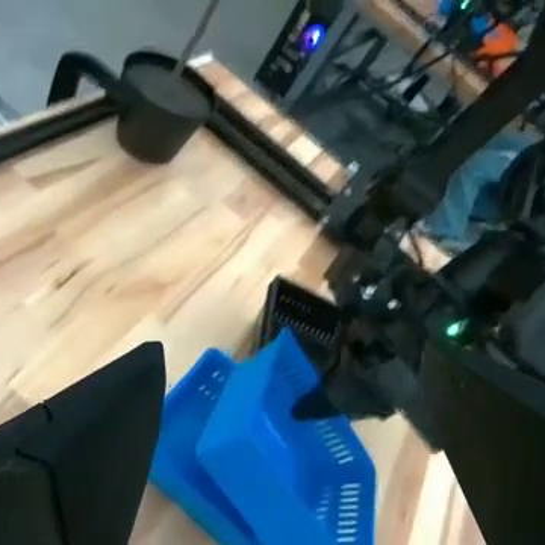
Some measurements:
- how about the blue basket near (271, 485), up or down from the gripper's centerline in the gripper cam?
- Down
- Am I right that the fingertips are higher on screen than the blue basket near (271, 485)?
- Yes
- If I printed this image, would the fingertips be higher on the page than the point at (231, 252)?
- No
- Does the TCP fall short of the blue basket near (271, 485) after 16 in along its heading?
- No
